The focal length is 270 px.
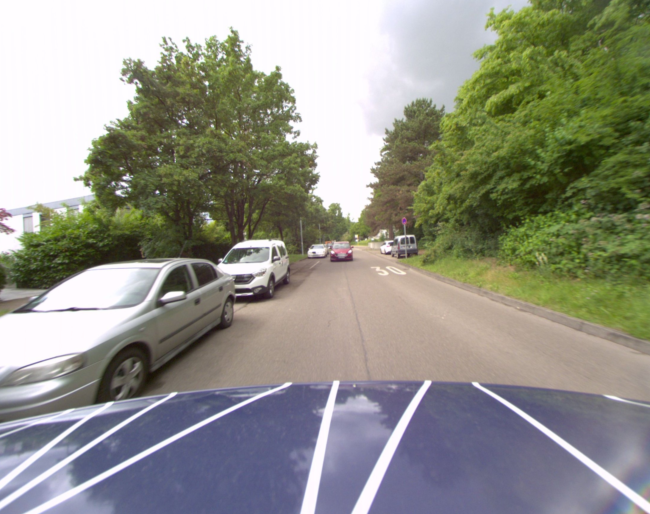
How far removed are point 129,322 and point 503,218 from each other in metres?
11.4

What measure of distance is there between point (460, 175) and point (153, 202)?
10.9 m

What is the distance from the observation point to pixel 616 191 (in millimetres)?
4927

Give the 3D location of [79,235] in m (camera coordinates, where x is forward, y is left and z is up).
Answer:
(12.12, 10.49, 0.95)

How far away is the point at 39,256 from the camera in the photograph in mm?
11459

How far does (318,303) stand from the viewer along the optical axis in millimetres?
7724

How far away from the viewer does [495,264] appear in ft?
30.7

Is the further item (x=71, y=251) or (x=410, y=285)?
(x=71, y=251)

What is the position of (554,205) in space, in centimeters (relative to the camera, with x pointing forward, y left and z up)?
(700, -622, 138)

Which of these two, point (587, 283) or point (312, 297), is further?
point (312, 297)

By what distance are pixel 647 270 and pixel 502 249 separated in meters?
4.58

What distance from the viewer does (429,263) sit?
13008 millimetres

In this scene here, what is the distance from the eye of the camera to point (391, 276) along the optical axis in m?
12.5

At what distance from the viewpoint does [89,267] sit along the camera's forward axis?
12252 millimetres

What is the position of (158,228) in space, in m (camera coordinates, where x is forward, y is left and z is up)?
(16.74, 9.95, 1.76)

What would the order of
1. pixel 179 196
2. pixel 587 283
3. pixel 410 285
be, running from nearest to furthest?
pixel 587 283
pixel 410 285
pixel 179 196

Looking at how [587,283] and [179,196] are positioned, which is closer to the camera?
[587,283]

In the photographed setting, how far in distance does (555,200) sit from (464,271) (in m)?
3.55

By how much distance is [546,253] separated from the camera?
6352 millimetres

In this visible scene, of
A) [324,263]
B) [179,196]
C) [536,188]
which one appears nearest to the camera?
[536,188]

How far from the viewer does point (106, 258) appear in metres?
13.7

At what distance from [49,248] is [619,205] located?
18.0m

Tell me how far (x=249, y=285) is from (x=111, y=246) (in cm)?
1025
